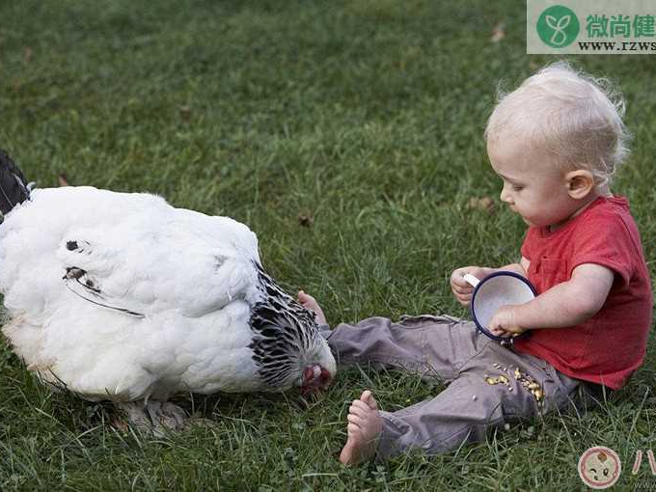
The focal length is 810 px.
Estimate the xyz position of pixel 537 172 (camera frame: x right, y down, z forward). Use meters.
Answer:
(0.65, -0.23, 2.49)

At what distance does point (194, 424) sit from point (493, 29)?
508 centimetres

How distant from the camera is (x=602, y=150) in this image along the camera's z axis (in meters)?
2.46

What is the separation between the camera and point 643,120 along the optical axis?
4900 millimetres

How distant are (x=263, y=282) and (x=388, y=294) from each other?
81cm

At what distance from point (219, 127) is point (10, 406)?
2.68 m

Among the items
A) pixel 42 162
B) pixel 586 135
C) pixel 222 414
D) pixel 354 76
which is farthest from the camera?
pixel 354 76

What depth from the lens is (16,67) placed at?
613cm

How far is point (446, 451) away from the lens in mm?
2550

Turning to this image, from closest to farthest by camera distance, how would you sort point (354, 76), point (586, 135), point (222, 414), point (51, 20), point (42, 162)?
point (586, 135), point (222, 414), point (42, 162), point (354, 76), point (51, 20)

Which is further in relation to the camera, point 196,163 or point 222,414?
point 196,163

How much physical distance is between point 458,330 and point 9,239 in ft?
5.40

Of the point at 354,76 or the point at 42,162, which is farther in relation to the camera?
the point at 354,76

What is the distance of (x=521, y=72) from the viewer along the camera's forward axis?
5.76 meters

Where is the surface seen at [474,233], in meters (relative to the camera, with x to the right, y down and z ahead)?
(0.68, -0.06, 3.78)

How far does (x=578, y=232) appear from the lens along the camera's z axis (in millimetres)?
2536

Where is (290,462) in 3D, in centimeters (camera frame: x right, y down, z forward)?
(-12, 68, 253)

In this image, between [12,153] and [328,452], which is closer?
[328,452]

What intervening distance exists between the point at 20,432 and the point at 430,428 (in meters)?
1.37

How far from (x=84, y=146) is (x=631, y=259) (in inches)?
137

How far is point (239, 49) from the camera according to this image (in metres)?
6.27

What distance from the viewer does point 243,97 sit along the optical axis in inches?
221

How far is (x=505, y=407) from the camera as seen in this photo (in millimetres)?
2650
